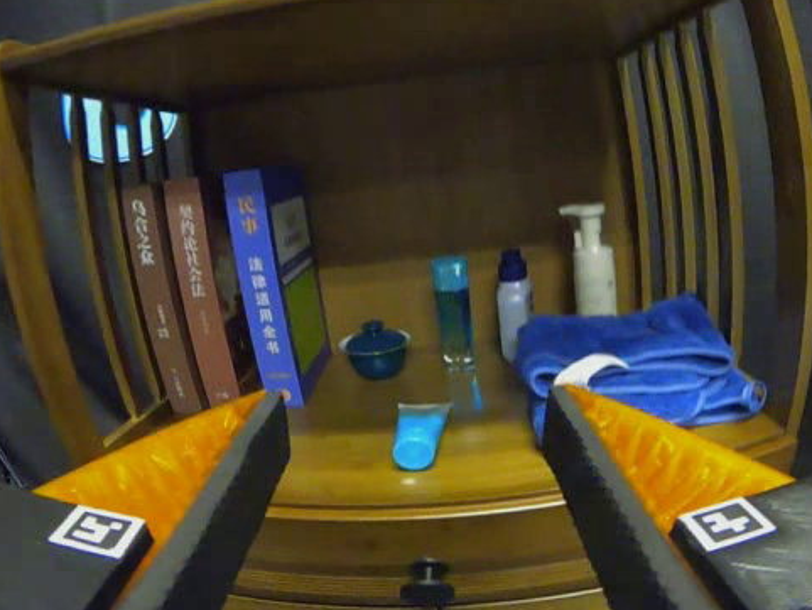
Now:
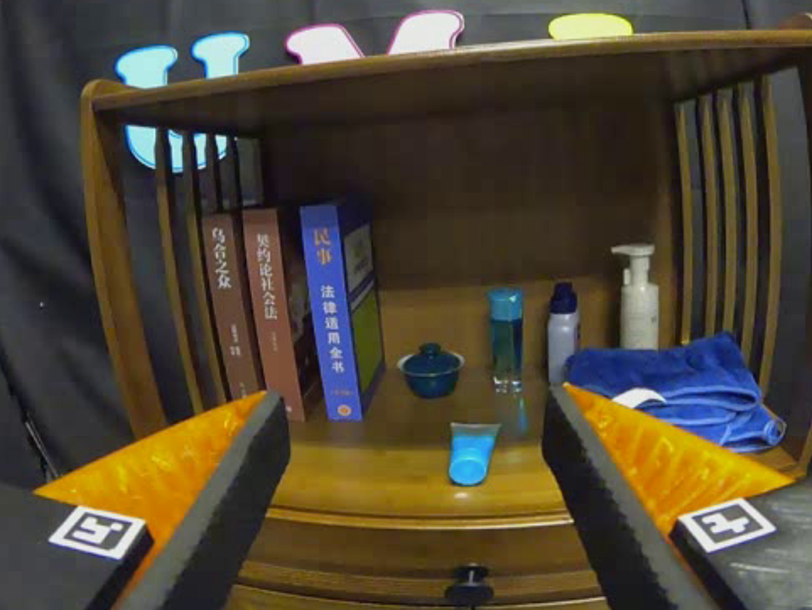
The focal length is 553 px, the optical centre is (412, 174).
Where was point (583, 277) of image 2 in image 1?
[532, 245]
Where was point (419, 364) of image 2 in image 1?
[362, 343]
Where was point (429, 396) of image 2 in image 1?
[375, 377]
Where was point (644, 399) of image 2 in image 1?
[603, 366]
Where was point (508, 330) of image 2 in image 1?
[455, 302]
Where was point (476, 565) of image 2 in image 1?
[434, 560]
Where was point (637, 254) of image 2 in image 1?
[586, 214]
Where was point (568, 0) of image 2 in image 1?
out of view
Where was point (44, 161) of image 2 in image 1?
out of view
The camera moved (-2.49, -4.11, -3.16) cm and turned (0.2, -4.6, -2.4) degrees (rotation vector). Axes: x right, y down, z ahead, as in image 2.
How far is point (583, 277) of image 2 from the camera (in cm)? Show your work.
Same point in image 1: (532, 245)
Lens distortion: too large to triangulate
Depth by eye ≈ 65.9 cm
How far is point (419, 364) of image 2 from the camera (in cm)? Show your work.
Same point in image 1: (362, 343)
Lens distortion: too large to triangulate
Depth by eye ≈ 58.5 cm
